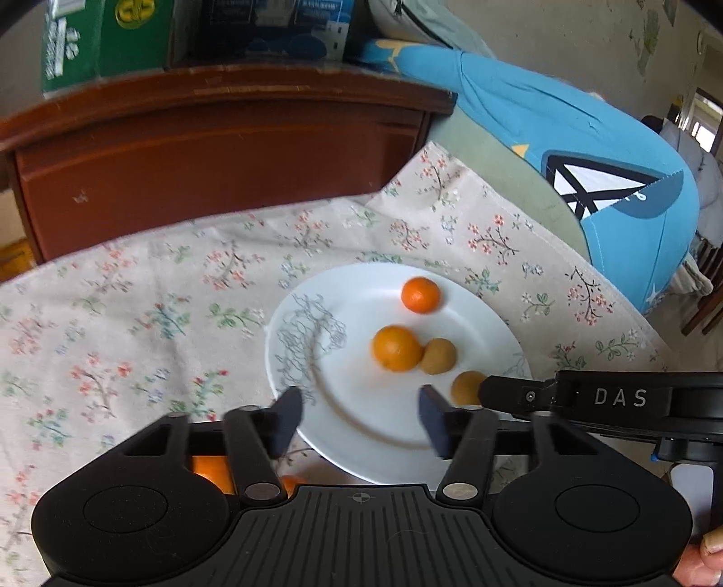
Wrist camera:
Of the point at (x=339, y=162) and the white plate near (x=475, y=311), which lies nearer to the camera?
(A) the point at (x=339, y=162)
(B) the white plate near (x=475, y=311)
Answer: B
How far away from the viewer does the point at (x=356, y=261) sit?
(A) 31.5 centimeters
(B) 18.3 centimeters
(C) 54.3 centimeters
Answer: A
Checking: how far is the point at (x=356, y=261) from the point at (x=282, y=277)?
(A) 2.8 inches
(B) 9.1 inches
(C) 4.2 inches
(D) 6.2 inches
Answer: A
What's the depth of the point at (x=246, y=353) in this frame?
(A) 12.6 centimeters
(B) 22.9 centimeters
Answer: B
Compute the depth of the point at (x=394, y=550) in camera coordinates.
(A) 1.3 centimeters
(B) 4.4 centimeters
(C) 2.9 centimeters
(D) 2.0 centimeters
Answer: B
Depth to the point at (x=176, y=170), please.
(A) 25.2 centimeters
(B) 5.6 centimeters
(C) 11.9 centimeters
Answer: A
